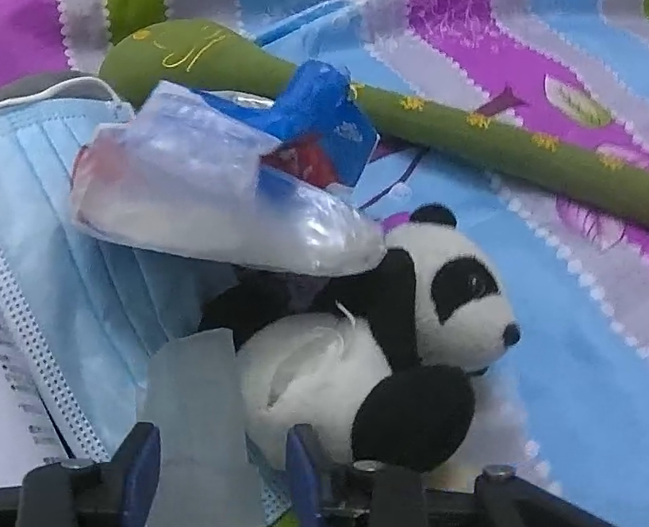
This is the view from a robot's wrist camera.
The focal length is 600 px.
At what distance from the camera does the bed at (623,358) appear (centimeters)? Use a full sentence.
The z-distance from the camera to the bed at (623,358) is 22.7 cm.
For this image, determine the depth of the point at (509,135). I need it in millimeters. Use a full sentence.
Measured from the camera, the point at (509,135) is 307 mm away.
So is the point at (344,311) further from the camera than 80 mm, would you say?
yes
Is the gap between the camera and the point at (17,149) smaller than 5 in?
no
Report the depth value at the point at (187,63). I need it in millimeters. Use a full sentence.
The estimated depth of the point at (187,63) from the camera is 359 mm.
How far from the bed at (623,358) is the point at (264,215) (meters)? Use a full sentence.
A string stretched from the point at (264,215) to the bed at (623,358) would measure 0.166 m.
